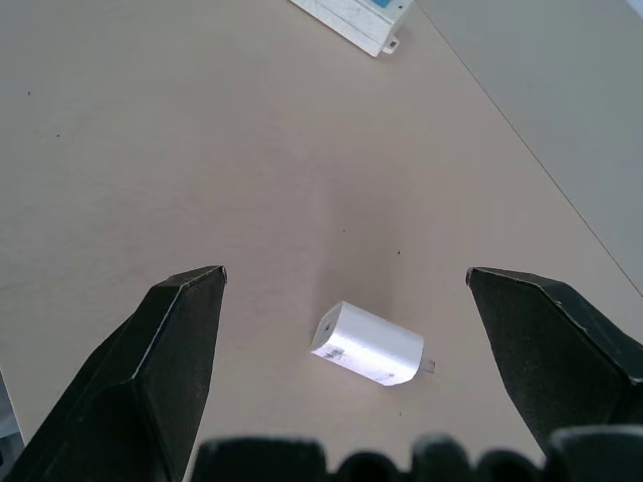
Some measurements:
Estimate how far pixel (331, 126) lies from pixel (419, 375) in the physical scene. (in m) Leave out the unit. 0.180
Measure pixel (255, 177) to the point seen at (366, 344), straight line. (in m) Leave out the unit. 0.124
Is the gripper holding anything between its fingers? No, the gripper's fingers are open and not gripping anything.
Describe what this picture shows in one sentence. A gripper's two open black fingers are seen above a pale, pinkish-beige surface with a small white block-like object that has metal prongs at one end, and part of another white object shows at the top edge.
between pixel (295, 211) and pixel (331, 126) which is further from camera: pixel (331, 126)
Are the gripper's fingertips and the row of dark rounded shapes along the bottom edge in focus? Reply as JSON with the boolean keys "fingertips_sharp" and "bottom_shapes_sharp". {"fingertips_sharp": true, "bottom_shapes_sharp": false}
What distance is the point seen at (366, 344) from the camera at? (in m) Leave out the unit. 0.194
